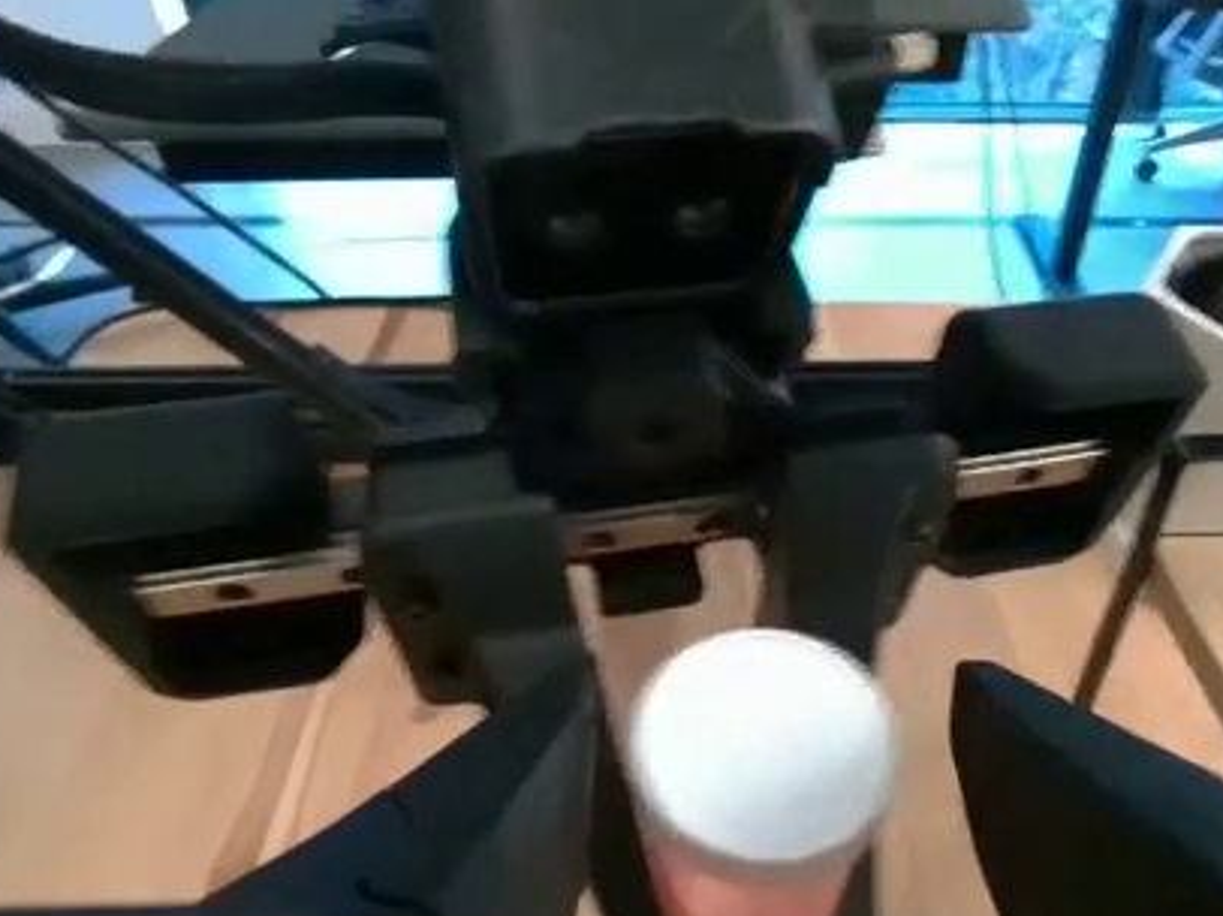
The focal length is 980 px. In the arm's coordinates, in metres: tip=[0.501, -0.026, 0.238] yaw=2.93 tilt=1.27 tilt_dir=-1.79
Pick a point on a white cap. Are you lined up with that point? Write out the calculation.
White cap: at (754, 745)
Spot straight below the gripper: (792, 699)
Gap right in the image: about -0.006 m
Gap up in the image: about -0.010 m
Image right, in the arm's axes = (cos(yaw), sin(yaw)) = (cos(2.93), sin(2.93)) = (-0.978, 0.210)
Image up, in the arm's axes = (-sin(yaw), cos(yaw)) = (-0.210, -0.978)
Move = gap right * image right + gap up * image up = -0.006 * (-0.978, 0.210) + (-0.010) * (-0.210, -0.978) = (0.008, 0.009) m
New position = tip + move = (0.501, -0.026) + (0.008, 0.009) = (0.509, -0.017) m
Length of the move = sqrt(0.008^2 + 0.009^2) = 0.012 m
Lined up (within 0.02 m)? 0.012 < 0.02, so yes
